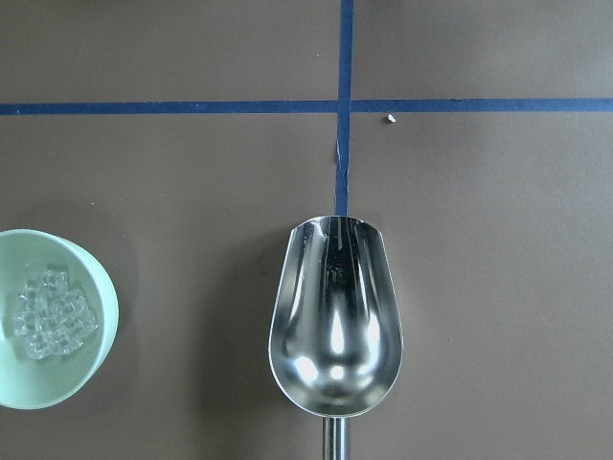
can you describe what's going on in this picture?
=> a shiny metal scoop is held over a plain grey-brown surface marked with crossing blue lines. off to the left, partly cut off by the edge, is a pale green bowl with a small pile of clear, ice-like cubes in it.
Quick one: depth of the spot at pixel (280, 202) (millimetres)? A rough figure will do. Reply in plain English.
=> From the viewpoint of this photo, the spot at pixel (280, 202) is 369 mm away.
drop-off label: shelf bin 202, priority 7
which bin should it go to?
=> bin 202
How far is the metal scoop seen at (335, 326) from me, looking through this camera (millimetres)? A rough figure will do. Reply in plain English.
=> The z-distance from the camera to the metal scoop seen at (335, 326) is 339 mm.
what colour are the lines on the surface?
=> dark blue
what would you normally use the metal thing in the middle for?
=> scooping up ice or dry food
